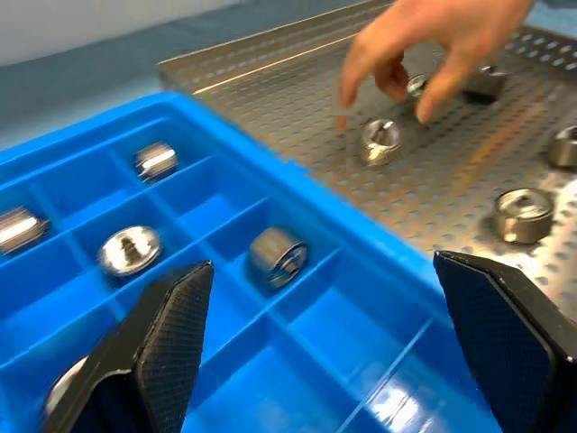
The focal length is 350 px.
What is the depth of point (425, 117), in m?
0.30
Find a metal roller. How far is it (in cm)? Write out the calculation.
Position in the image: (524, 209)
Edge pixels: (524, 188), (524, 244)
Apparent span = 244 - 188 = 56 px
Physical span ≈ 4.3 cm
Distance = focal length * physical span / apparent span = 350 * 4.3 / 56 = 26.9 cm
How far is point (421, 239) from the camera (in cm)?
26.4
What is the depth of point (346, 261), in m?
0.20
